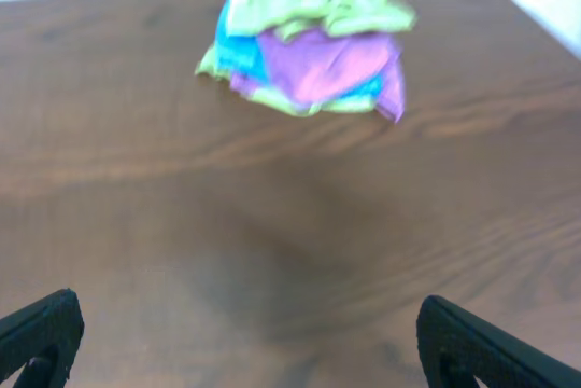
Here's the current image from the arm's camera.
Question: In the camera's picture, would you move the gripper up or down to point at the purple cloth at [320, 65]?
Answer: up

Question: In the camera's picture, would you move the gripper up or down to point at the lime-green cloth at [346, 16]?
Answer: up

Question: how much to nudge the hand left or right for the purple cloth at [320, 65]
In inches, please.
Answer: 3 to the right

